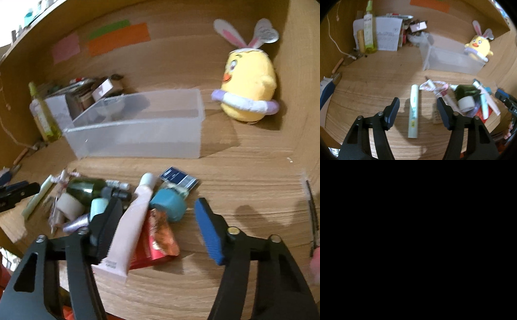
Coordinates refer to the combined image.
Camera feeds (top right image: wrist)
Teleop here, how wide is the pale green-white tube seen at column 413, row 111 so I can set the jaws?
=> 0.6 inches
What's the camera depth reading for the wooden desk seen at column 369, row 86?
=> 6.1 inches
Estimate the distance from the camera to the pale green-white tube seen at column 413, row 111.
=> 4.9 inches
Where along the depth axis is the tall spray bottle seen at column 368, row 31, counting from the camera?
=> 7.0 inches
